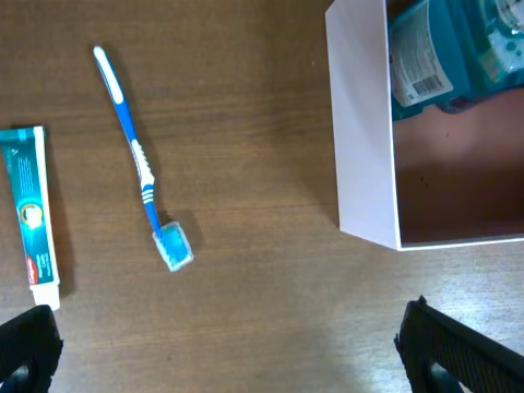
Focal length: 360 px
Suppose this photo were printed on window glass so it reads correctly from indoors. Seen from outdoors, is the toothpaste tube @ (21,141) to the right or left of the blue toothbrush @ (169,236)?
Right
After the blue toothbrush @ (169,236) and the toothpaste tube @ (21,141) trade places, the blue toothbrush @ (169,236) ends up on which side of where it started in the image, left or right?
Left
